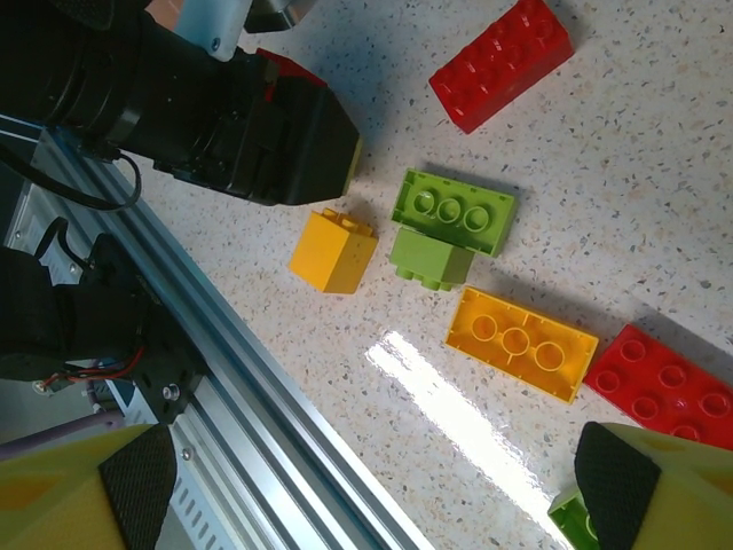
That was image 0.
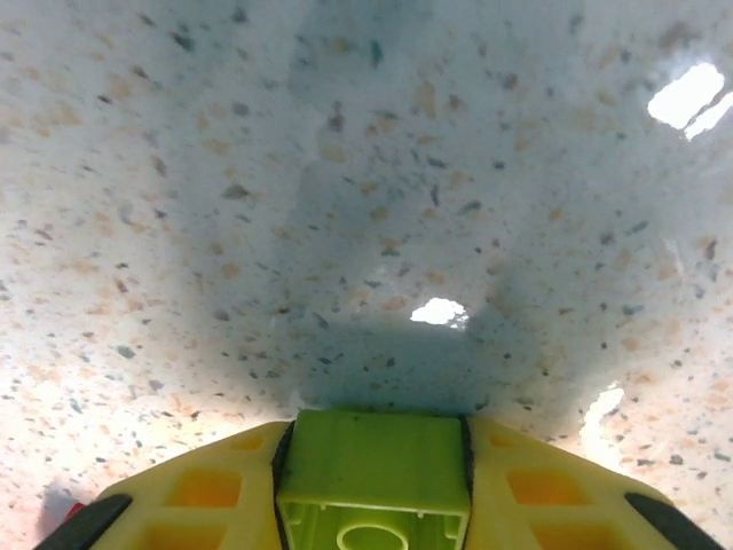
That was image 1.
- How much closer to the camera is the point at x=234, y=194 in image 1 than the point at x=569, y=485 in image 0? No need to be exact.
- 14 centimeters
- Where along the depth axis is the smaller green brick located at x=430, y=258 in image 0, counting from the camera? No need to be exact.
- 22 centimeters
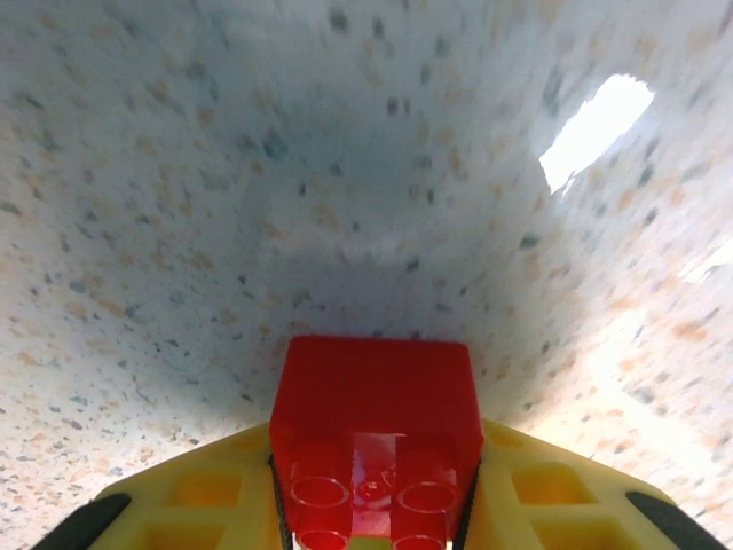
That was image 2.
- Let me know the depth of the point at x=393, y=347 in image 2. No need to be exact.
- 8 centimeters
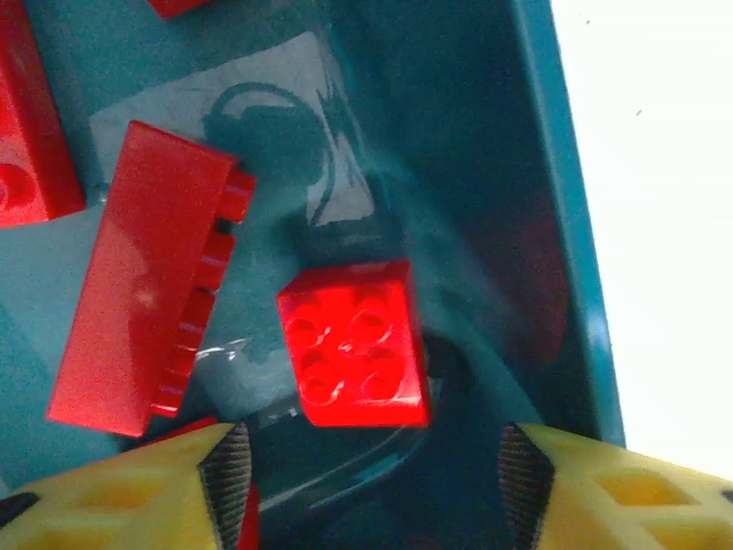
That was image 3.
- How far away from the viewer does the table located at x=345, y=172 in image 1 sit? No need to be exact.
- 7 centimeters
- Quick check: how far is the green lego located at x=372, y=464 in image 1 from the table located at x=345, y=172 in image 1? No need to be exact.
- 5 centimeters
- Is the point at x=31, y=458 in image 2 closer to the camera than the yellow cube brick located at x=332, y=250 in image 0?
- Yep
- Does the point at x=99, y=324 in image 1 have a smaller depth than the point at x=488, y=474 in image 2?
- Nope
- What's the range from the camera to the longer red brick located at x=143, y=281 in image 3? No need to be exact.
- 9 centimeters
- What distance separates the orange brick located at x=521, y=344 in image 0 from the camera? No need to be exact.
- 21 centimeters
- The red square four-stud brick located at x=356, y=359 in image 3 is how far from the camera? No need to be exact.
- 11 centimeters
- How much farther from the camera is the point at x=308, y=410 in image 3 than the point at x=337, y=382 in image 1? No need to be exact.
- 2 centimeters
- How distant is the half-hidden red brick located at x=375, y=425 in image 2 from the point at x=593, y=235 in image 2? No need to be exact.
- 4 centimeters
